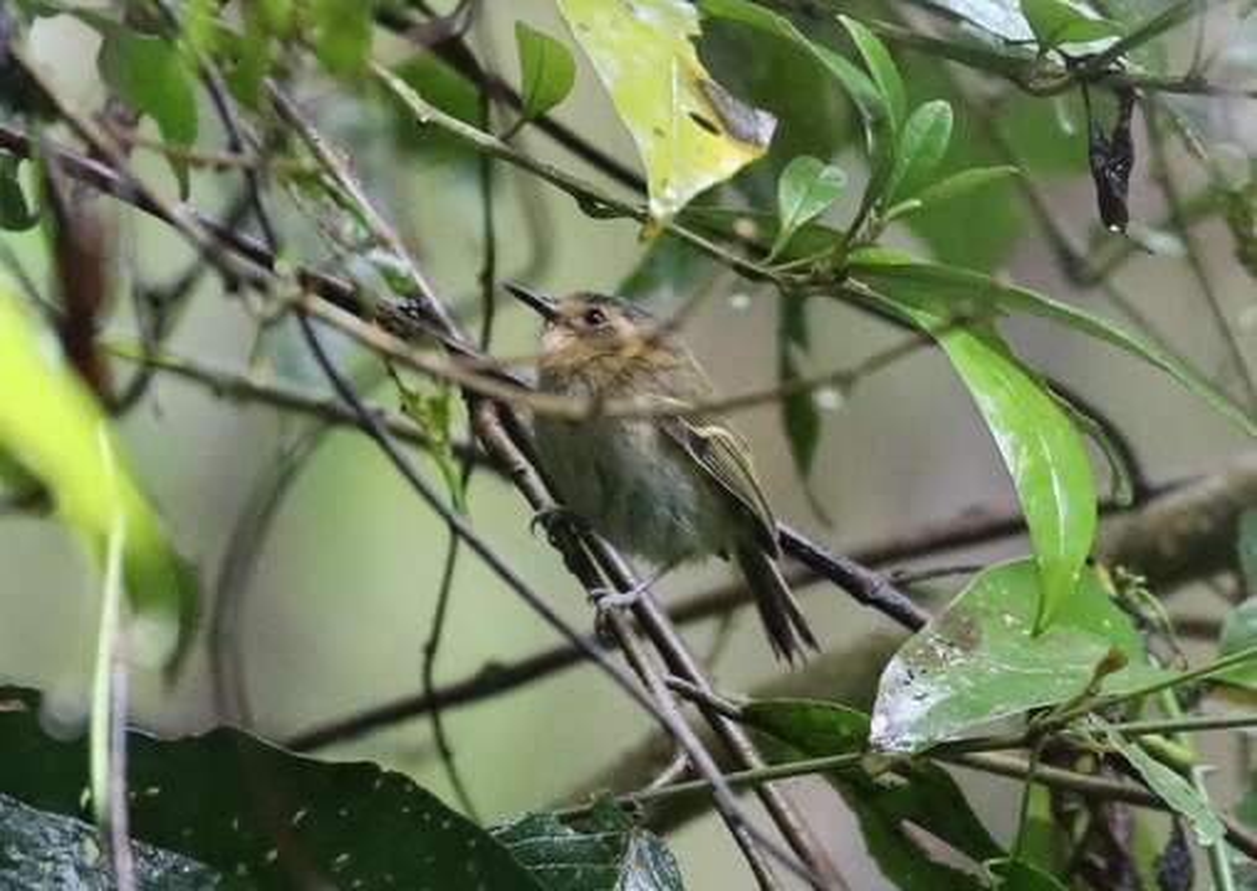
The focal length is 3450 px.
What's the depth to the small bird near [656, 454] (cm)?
About 78.2 centimetres
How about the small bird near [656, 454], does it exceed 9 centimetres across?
No
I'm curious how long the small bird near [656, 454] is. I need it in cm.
About 10.4 centimetres
